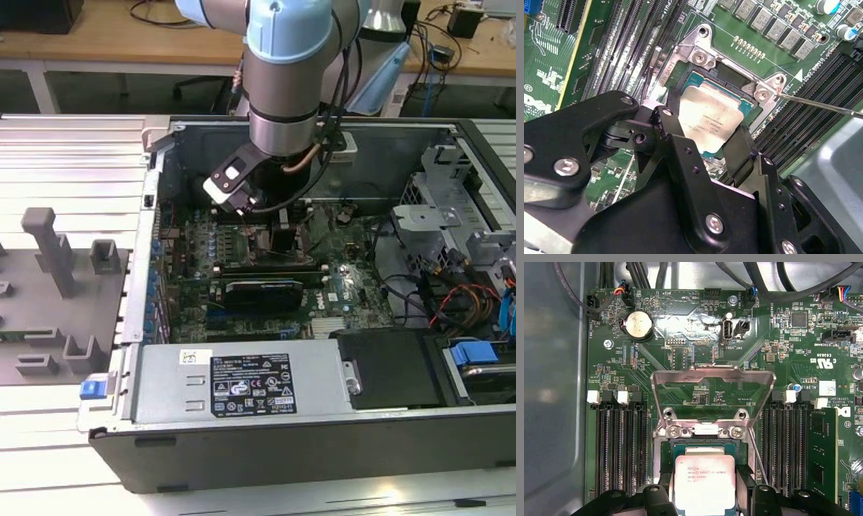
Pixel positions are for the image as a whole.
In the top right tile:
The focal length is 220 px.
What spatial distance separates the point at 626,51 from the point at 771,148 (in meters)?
0.12

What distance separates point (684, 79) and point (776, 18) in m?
0.06

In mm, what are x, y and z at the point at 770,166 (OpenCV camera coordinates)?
(40, 20, 116)

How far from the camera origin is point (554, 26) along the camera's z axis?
12.7 cm

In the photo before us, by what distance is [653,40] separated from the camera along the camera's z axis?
129 mm

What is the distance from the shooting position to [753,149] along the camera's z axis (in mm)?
129

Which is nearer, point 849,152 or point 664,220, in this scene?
point 664,220

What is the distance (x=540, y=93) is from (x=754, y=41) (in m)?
0.14

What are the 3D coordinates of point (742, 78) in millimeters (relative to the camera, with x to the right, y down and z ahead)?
(31, -31, 143)

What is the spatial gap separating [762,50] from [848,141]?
92mm

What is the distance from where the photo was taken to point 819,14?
0.404ft

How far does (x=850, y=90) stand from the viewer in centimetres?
14.4

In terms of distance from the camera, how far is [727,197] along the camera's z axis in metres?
0.08

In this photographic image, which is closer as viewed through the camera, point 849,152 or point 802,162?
point 849,152

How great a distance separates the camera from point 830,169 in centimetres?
15.8

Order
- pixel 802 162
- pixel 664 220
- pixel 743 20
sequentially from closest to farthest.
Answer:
pixel 664 220
pixel 743 20
pixel 802 162

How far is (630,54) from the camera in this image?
0.13m
